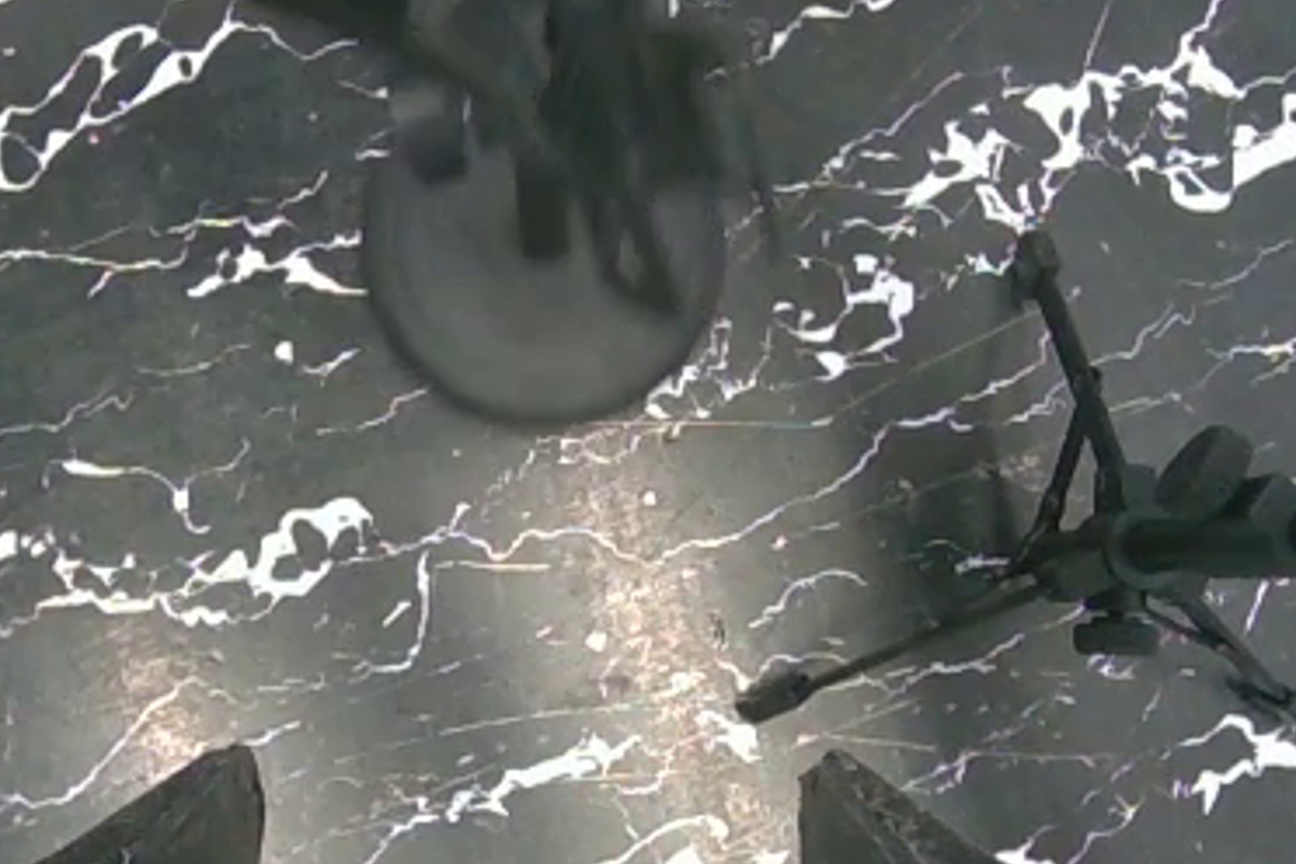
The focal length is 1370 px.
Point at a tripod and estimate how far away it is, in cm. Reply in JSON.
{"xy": [1137, 562], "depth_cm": 35.4}
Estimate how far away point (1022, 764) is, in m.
0.446
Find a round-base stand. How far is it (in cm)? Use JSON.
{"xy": [531, 343], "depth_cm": 43.9}
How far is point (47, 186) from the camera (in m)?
0.438
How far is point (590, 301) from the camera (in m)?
0.438
